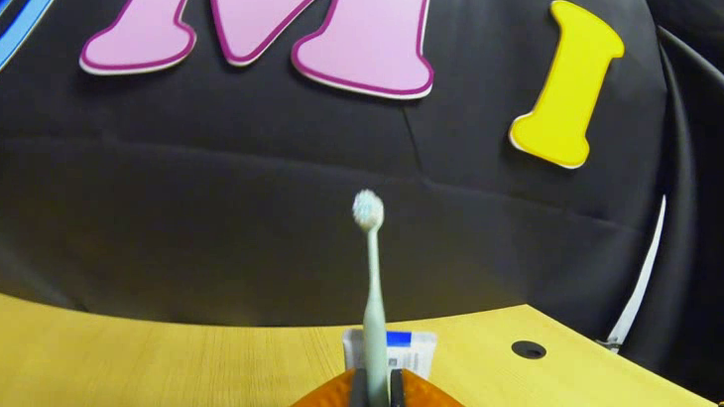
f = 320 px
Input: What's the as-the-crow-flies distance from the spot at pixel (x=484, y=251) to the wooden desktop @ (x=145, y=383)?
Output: About 44.3 cm.
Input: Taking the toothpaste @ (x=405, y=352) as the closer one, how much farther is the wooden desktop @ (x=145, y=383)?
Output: About 6.1 cm.
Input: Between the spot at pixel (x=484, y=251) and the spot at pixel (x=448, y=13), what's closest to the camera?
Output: The spot at pixel (x=448, y=13).
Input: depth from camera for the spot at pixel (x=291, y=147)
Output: About 29.1 cm.
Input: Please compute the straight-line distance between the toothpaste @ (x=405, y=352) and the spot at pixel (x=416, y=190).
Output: About 23.0 cm.
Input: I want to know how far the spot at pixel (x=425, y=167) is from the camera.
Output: About 33.7 cm.
